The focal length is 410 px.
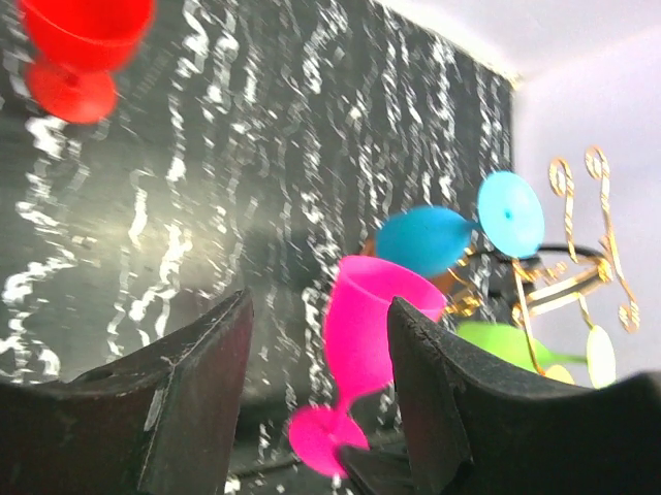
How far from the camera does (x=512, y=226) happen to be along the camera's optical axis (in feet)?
1.138

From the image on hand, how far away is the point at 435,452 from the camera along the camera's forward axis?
0.084 metres

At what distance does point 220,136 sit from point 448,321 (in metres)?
0.481

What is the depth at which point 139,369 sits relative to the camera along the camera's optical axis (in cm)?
7.7

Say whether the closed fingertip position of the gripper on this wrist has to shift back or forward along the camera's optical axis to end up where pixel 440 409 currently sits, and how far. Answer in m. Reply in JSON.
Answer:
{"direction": "back", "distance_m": 0.069}

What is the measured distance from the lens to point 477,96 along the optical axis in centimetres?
82.6

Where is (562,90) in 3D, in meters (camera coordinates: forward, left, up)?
(0.869, -0.519, 0.348)

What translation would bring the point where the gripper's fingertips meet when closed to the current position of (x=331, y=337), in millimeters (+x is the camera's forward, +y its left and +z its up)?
(172, -8, -50)

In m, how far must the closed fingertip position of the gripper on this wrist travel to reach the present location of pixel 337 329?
0.169

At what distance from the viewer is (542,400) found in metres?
0.044

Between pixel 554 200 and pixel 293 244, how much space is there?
0.621 meters

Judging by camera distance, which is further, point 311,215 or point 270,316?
point 311,215

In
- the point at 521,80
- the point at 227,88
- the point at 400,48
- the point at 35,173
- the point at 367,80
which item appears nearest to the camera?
the point at 35,173

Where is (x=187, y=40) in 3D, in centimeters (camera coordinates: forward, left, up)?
(47.7, 16.1, 25.0)

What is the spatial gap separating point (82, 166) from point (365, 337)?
32.8 cm

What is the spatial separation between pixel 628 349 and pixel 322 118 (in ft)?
2.206

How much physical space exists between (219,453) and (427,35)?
81.2 cm

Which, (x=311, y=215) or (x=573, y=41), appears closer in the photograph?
(x=311, y=215)

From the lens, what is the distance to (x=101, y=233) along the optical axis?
1.342 ft

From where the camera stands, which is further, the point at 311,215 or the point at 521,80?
the point at 521,80

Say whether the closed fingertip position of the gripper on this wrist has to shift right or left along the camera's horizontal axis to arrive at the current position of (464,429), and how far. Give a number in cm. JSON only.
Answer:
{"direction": "right", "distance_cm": 2.5}

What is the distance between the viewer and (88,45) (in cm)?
27.6

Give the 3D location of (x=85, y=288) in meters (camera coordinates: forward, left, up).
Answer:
(0.397, 0.235, -0.037)

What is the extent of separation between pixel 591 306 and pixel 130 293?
80.2 centimetres

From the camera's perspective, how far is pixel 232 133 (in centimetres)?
50.3

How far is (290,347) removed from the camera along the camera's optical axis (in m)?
0.528

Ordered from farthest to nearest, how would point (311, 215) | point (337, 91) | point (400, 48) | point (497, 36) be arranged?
point (497, 36) > point (400, 48) > point (337, 91) > point (311, 215)
